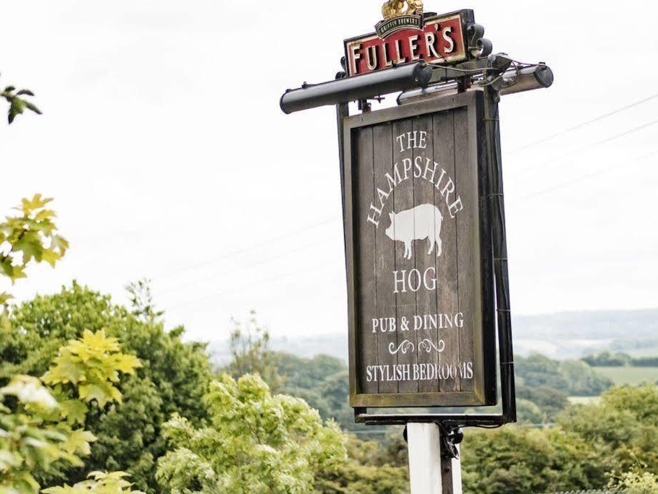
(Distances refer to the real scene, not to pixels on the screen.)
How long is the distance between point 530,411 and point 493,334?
49.0 m

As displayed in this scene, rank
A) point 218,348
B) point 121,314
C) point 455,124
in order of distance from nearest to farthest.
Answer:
point 455,124 < point 121,314 < point 218,348

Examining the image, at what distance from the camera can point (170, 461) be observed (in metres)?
24.7

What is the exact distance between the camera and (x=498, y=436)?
4094 centimetres

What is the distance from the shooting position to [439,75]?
5998mm

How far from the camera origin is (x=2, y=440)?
3.06 metres

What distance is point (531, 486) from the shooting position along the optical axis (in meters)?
37.3

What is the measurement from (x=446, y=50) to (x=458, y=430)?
183 centimetres

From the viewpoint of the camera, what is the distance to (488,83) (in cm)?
593

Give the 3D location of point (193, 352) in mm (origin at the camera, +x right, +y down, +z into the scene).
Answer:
(-5189, 4041, 49067)

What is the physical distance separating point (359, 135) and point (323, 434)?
16470mm

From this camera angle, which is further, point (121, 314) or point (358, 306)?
point (121, 314)

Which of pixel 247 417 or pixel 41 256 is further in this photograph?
pixel 247 417

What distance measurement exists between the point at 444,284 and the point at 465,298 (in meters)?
0.14

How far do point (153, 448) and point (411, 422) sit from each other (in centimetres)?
3811

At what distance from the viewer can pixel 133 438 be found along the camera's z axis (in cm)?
4216

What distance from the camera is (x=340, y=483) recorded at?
121 ft

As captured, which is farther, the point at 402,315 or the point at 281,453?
the point at 281,453

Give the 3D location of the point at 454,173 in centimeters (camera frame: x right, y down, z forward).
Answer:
(59, -34, 592)

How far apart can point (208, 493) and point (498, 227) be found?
16095mm

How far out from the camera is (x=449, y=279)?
5.96 metres

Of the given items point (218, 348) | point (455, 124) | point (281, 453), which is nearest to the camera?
point (455, 124)

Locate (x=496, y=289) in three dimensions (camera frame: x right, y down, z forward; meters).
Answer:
(0.78, 0.20, 5.88)
